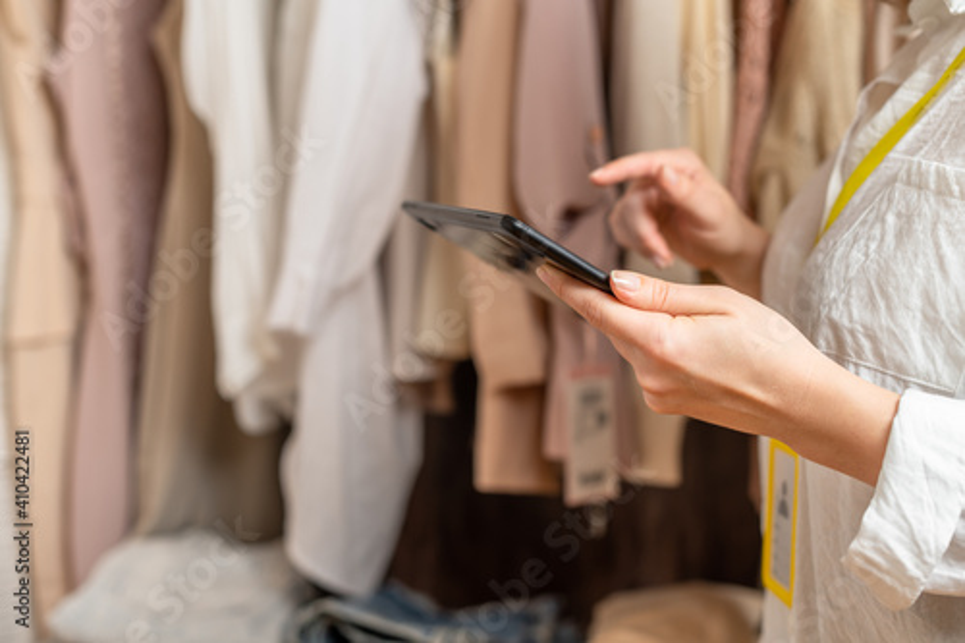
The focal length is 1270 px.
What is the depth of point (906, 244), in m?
0.89
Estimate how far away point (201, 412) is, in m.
1.55
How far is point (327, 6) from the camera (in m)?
1.35
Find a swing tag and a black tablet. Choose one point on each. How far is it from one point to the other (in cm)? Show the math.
Swing tag: pixel (591, 437), depth ≈ 131.8 cm
Black tablet: pixel (504, 242), depth ≈ 91.1 cm
Offset in the image plane ≈ 20.1 cm
Depth offset = 131.8 - 91.1 = 40.7 cm
Total distance = √(offset in the image plane² + depth offset²) = √(20.1² + 40.7²) = 45.4 cm
